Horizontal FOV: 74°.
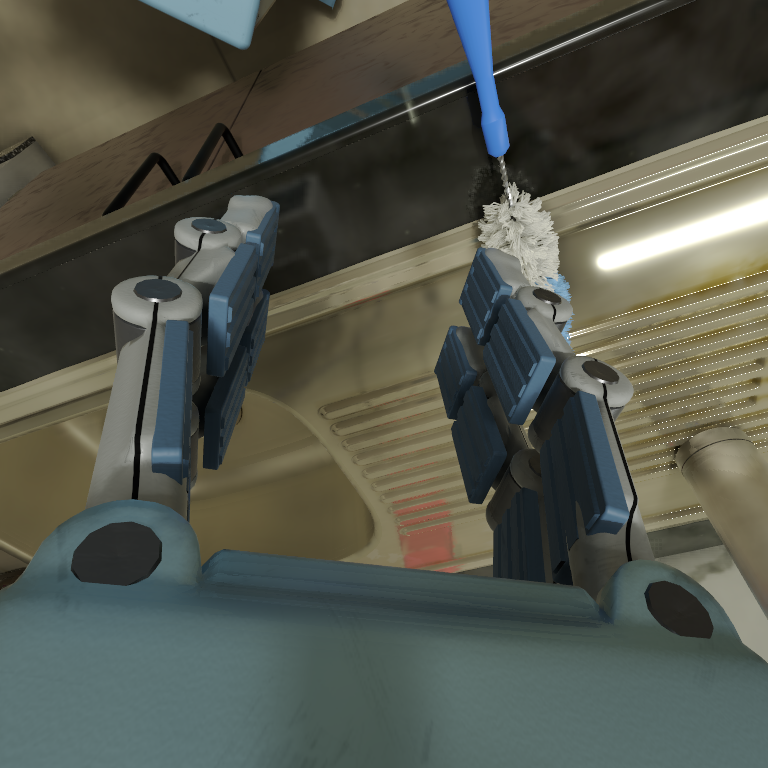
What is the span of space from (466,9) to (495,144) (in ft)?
0.204

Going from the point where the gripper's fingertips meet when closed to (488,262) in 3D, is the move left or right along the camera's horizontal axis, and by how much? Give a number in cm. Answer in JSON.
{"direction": "right", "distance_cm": 3.5}

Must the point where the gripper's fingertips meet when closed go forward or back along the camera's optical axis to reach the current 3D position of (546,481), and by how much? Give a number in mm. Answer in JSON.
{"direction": "back", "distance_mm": 50}

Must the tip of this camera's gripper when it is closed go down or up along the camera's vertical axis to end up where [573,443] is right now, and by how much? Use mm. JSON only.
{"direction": "down", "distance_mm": 28}

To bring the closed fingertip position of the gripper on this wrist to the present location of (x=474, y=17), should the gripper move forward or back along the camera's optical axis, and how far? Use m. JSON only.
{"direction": "forward", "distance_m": 0.078}

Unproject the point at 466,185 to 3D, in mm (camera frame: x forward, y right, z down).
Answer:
(308, 50, -121)

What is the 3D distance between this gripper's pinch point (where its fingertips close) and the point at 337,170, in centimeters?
18.7

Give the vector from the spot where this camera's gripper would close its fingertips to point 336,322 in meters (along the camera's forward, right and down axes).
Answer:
(0.232, -0.031, -0.029)

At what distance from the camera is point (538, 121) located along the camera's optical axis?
285mm

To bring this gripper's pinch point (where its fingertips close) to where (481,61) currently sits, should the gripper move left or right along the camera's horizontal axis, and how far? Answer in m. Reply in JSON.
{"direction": "right", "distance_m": 0.051}

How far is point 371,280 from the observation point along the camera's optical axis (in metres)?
0.350

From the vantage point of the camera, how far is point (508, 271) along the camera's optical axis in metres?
0.140

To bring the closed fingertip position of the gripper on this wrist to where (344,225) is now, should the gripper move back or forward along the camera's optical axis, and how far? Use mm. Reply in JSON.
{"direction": "forward", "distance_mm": 174}

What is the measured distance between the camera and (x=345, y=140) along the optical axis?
0.941 feet

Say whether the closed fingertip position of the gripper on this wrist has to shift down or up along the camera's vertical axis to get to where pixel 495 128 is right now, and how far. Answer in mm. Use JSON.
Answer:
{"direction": "up", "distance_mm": 114}

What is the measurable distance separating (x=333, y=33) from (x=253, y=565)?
113.4 centimetres

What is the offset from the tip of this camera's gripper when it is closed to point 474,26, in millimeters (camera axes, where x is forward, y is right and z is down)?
(80, 46, -144)

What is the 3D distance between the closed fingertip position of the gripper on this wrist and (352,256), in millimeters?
202

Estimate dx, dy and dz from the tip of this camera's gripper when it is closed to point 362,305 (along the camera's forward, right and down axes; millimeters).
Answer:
(223, -11, -40)

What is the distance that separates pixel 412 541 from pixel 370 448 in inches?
7.30
